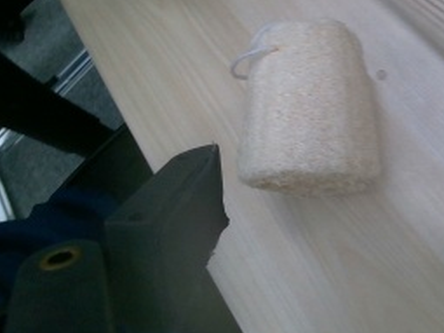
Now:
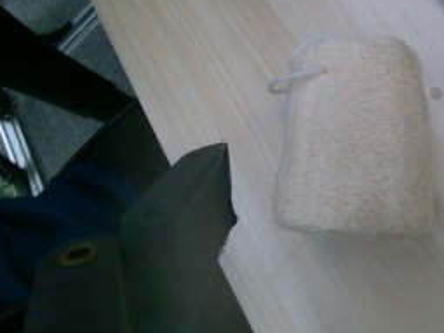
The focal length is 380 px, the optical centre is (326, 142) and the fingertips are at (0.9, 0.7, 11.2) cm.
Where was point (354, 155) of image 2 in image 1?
[302, 110]
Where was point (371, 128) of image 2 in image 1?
[316, 87]
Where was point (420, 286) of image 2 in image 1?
[380, 244]
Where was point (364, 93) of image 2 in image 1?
[309, 61]
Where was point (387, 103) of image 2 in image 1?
[329, 68]
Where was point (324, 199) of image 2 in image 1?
[277, 147]
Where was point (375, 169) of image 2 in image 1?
[320, 120]
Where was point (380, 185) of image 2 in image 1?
[325, 132]
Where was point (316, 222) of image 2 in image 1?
[270, 166]
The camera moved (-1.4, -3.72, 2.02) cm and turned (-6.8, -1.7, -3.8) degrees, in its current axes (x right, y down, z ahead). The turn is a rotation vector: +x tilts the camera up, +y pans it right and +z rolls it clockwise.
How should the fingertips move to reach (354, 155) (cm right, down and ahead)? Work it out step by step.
Match in image 1: (302, 110)
Lens distortion: small
Without the rotation = (302, 110) rotated by (6.8, 1.7, 3.8) degrees = (317, 63)
Shift in y = 63 − 155 = -92 px
Pixels from centre = 63 − 142 = -79 px
Depth = (focal length × move down − pixels from centre × move ahead) ÷ shift = (380 × (-3.72) − (-79) × 2.02) ÷ (-92) = (-1413.6 − (-159.58)) ÷ (-92) = -1254.02 ÷ (-92) = 13.6 cm
Right of the camera = (x − centre x) × depth ÷ focal length = (354 − 326) × 13.6 ÷ 380 = 1.0 cm
Down from the camera = (y − centre y) × depth ÷ focal length = (155 − 142) × 13.6 ÷ 380 = 0.5 cm
From the fingertips = (right, down, depth) − fingertips = (1.0, 0.5, 13.6) − (0.9, 0.7, 11.2) = (0.1, -0.2, 2.4) cm
Is that point where the fingertips would close? no
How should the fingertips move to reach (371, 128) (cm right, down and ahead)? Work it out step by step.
Match in image 1: (316, 87)
Lens distortion: small
Without the rotation = (316, 87) rotated by (6.8, 1.7, 3.8) degrees = (332, 40)
Shift in y = 40 − 128 = -88 px
Pixels from centre = 40 − 142 = -102 px
Depth = (focal length × move down − pixels from centre × move ahead) ÷ shift = (380 × (-3.72) − (-102) × 2.02) ÷ (-88) = (-1413.6 − (-206.04)) ÷ (-88) = -1207.56 ÷ (-88) = 13.7 cm
Right of the camera = (x − centre x) × depth ÷ focal length = (371 − 326) × 13.7 ÷ 380 = 1.6 cm
Down from the camera = (y − centre y) × depth ÷ focal length = (128 − 142) × 13.7 ÷ 380 = -0.5 cm
From the fingertips = (right, down, depth) − fingertips = (1.6, -0.5, 13.7) − (0.9, 0.7, 11.2) = (0.7, -1.2, 2.5) cm
Is that point where the fingertips would close? no
